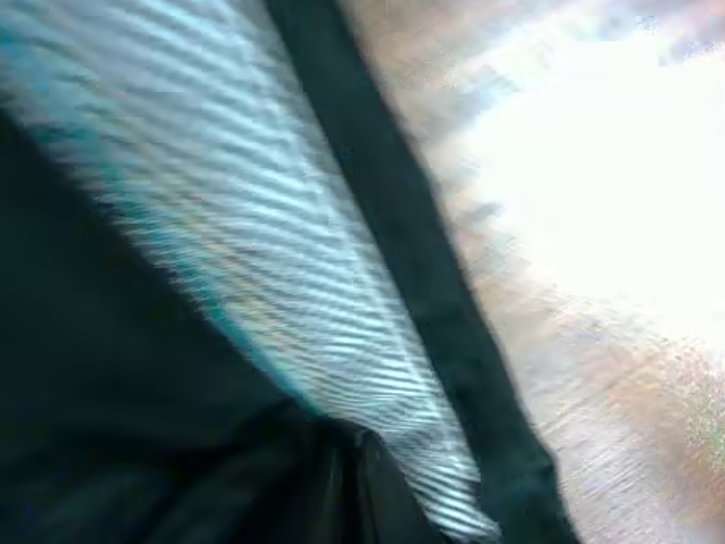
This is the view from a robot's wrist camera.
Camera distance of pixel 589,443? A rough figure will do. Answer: 140 mm.
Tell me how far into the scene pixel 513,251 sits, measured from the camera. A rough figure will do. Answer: 103 mm.
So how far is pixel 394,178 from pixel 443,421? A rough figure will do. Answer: 57 mm.
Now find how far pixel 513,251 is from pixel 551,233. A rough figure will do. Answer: 9 mm.
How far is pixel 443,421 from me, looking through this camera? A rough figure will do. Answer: 115 mm.
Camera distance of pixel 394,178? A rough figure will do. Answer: 88 mm.
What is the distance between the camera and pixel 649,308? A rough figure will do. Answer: 126 mm.
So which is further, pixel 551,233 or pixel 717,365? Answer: Pixel 717,365.
